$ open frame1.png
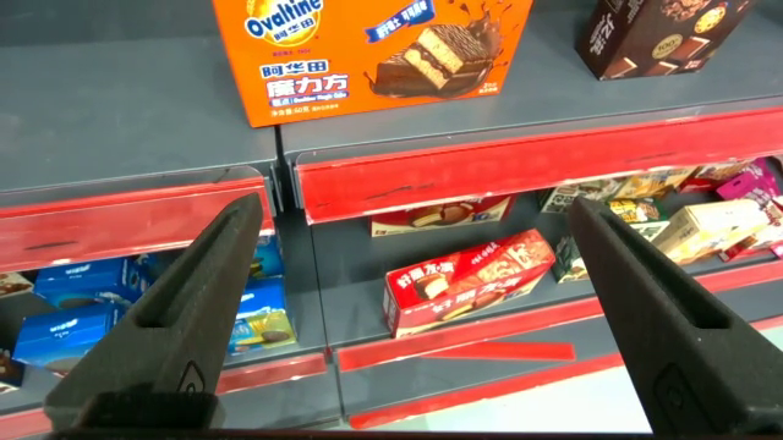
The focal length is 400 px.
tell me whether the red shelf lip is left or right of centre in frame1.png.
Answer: Right.
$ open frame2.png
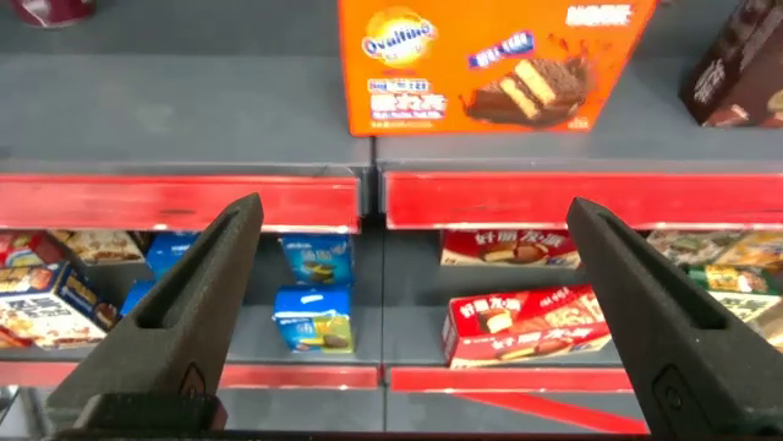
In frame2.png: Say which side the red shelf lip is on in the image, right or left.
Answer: Left.
